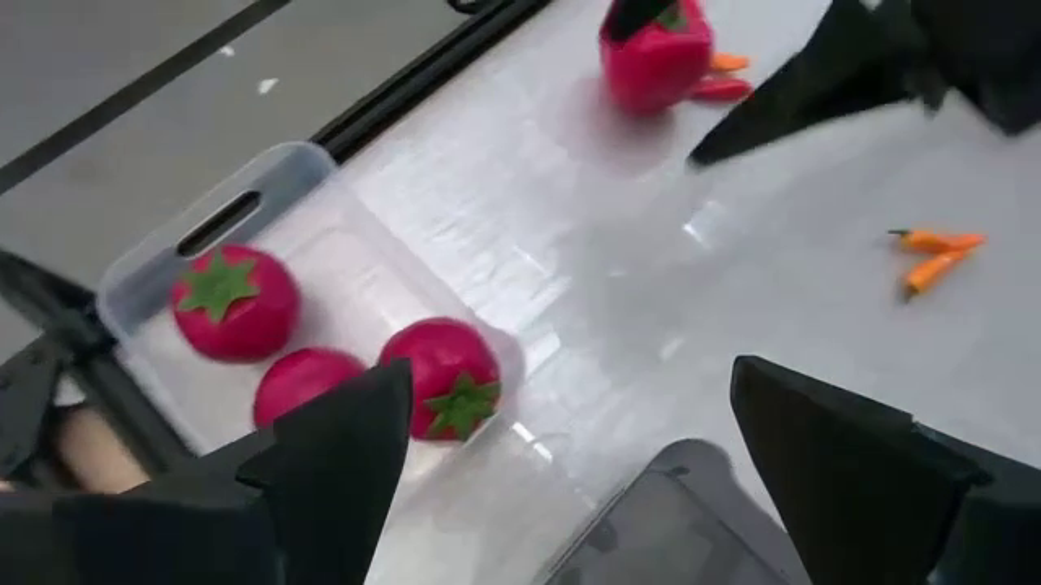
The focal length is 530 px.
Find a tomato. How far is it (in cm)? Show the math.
Pixel: (457, 390)
Edge pixels: (420, 321), (469, 434)
Span in the image = √((469 - 420)² + (434 - 321)²) = 123 px
Physical span ≈ 6.5 cm
Distance from the camera = focal length × physical span / span in the image = 530 × 6.5 / 123 = 28.0 cm
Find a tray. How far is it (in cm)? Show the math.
Pixel: (370, 290)
Edge pixels: (174, 427), (409, 255)
Span in the image = √((409 - 174)² + (427 - 255)²) = 291 px
Physical span ≈ 18.0 cm
Distance from the camera = focal length × physical span / span in the image = 530 × 18.0 / 291 = 32.8 cm
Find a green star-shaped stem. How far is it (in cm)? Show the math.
Pixel: (218, 285)
Edge pixels: (183, 311), (252, 260)
Span in the image = √((252 - 183)² + (311 - 260)²) = 86 px
Physical span ≈ 4.3 cm
Distance from the camera = focal length × physical span / span in the image = 530 × 4.3 / 86 = 26.5 cm
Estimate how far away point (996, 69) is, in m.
0.12
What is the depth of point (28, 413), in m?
0.30
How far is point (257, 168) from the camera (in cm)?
29.5
